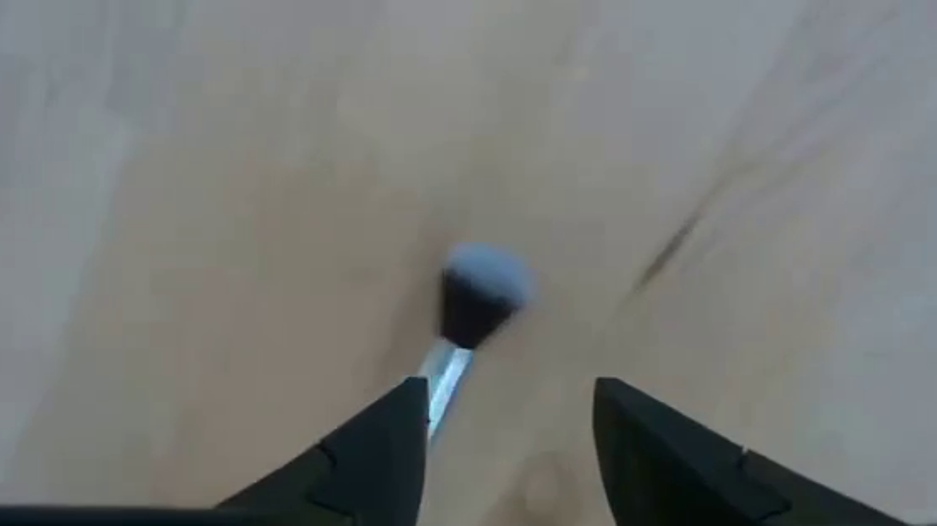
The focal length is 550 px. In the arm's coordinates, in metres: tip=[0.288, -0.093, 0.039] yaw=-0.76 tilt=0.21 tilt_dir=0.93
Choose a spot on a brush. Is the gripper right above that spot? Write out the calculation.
Brush: pixel (470, 319)
Spot straight below the gripper: (490, 353)
Error right in the image ~ -0.005 m
Error up in the image ~ 0.010 m
Image right, in the arm's axes = (cos(yaw), sin(yaw)) = (cos(-0.76), sin(-0.76)) = (0.725, -0.689)
Image up, in the arm's axes = (-sin(yaw), cos(yaw)) = (0.689, 0.725)
Move = error right * image right + error up * image up = -0.005 * (0.725, -0.689) + 0.010 * (0.689, 0.725) = (0.003, 0.011) m
Goal = tip + move = (0.288, -0.093) + (0.003, 0.011) = (0.291, -0.082) m
Length of the move = sqrt(0.003**2 + 0.011**2) = 0.011 m
Lined up (within 0.02 m)? 0.011 < 0.02, so yes
